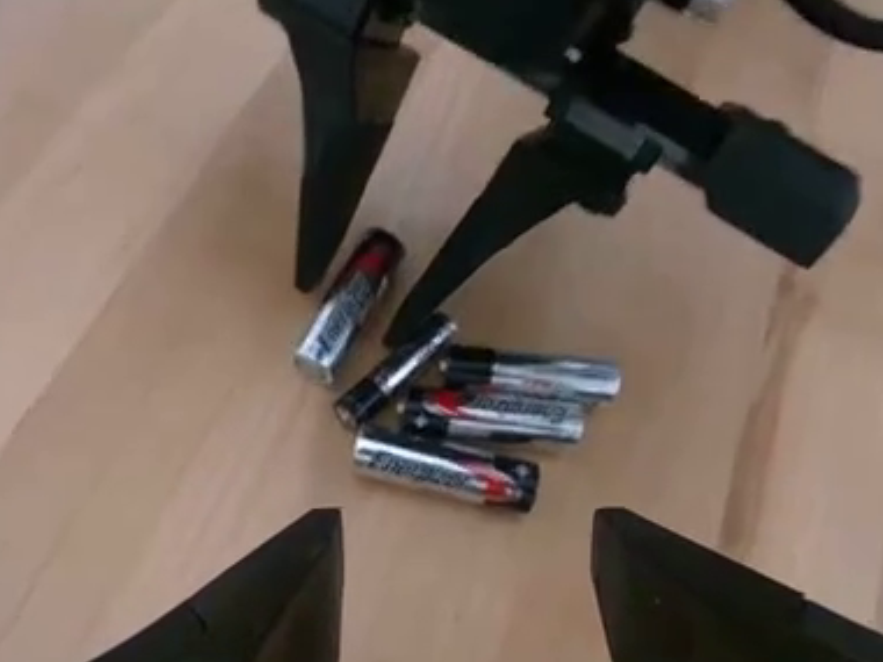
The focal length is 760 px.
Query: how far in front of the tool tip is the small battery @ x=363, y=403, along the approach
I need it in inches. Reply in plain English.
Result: In the pointing direction, the distance still to close between the jaws and the small battery @ x=363, y=403 is 3.9 in.
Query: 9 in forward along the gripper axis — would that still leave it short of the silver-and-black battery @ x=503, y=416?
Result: no
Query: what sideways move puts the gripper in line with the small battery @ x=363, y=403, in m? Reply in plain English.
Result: The lateral offset of the small battery @ x=363, y=403 from the gripper fingertips is 0.023 m to the left.
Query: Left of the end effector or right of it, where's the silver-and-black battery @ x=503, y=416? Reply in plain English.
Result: With the gripper as reference, the silver-and-black battery @ x=503, y=416 sits to the right.
